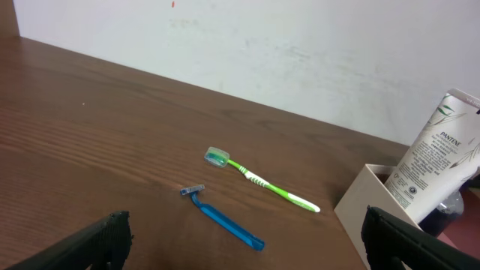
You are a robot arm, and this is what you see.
Does dragging the tube rightward take it away from the middle of the image? Answer in JSON.
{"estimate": "yes"}

In the camera's view, which way, right or left, should the tube be pushed to move it away from the gripper? Answer in JSON.
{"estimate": "right"}

